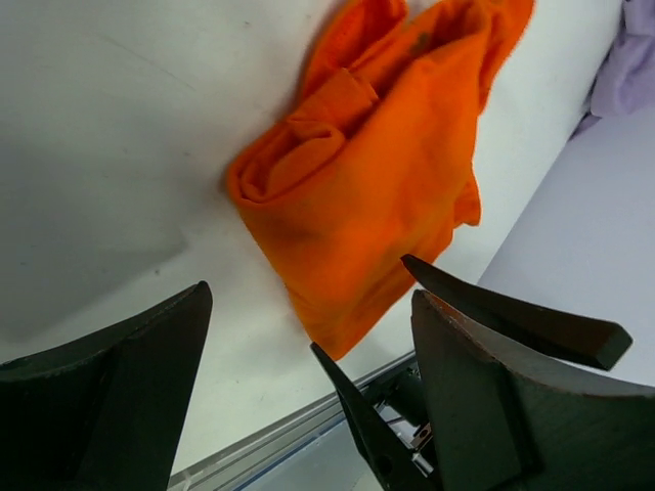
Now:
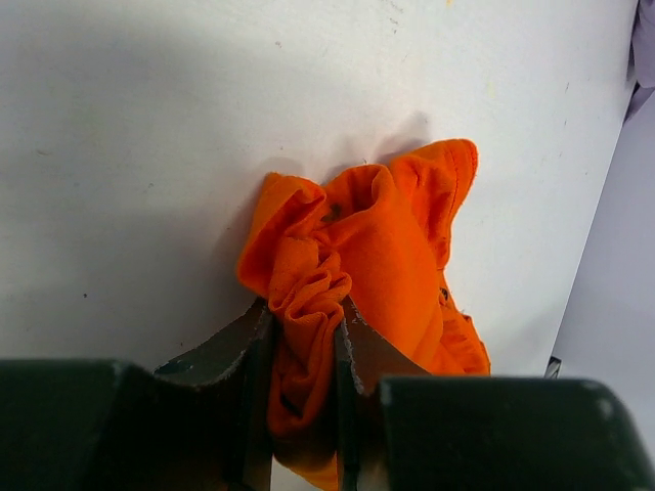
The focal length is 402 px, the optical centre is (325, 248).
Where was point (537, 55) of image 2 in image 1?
[553, 37]
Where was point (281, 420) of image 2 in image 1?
on the gripper
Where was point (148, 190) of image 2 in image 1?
out of view
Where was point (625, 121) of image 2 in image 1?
[569, 140]
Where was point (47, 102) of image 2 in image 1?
out of view
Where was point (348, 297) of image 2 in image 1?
moved
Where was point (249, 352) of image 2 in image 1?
on the gripper
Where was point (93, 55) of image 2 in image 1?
out of view
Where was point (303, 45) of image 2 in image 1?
out of view
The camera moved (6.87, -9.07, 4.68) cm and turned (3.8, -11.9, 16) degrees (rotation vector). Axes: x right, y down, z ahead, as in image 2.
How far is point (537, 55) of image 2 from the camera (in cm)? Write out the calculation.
Same point in image 1: (553, 37)
Lens distortion: small
Without the rotation = (553, 37) rotated by (-3.8, 11.9, -16) degrees = (591, -27)
Shift in y = -27 − 55 = -82 px
Pixels from centre = -27 − 248 = -275 px
Depth = (focal length × move down − pixels from centre × move ahead) / shift = (402 × (-9.07) − (-275) × 4.68) / (-82) = (-3646.14 − (-1287)) / (-82) = -2359.14 / (-82) = 28.8 cm
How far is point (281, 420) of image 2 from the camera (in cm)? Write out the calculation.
Same point in image 1: it moves with the camera, so can't triangulate
Depth by eye ≈ 10.0 cm
